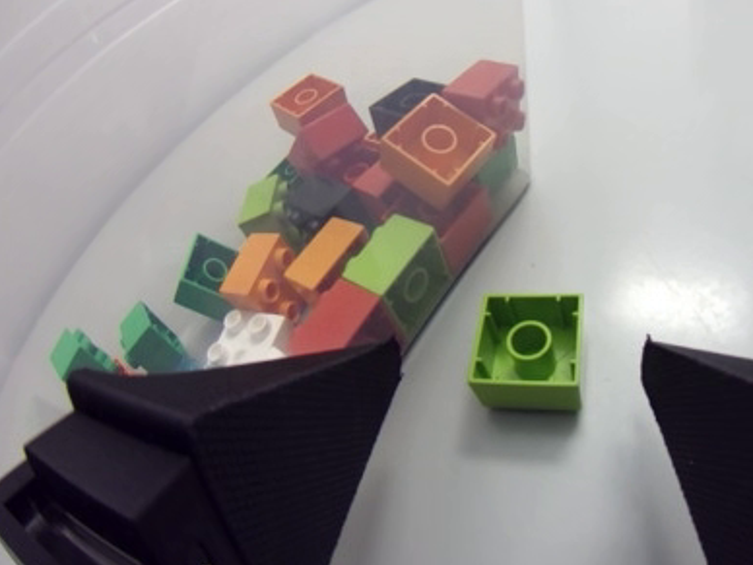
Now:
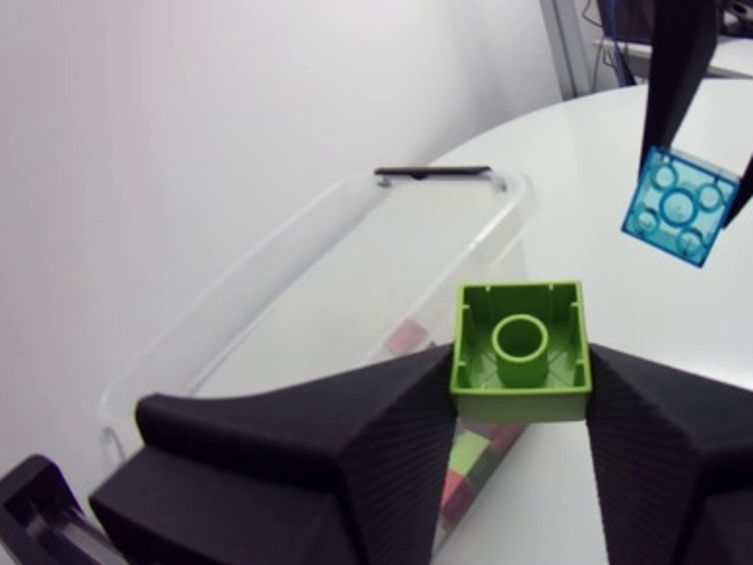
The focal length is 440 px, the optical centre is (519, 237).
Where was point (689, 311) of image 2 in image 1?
[735, 95]
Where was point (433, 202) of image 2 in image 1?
out of view
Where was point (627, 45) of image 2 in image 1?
out of view
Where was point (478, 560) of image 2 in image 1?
[403, 483]
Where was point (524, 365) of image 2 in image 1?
on the gripper
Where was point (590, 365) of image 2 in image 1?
on the gripper
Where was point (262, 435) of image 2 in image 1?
on the gripper
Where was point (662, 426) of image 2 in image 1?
on the gripper
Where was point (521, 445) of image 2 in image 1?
[487, 260]
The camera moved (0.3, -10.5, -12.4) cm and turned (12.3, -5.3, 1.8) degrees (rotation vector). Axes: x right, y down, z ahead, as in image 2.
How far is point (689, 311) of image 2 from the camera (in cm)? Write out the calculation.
In image 1: (735, 95)
Lens distortion: too large to triangulate
Depth ~ 36.1 cm
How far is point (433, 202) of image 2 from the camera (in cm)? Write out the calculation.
In image 1: out of view, so can't triangulate
Depth ~ 30.0 cm
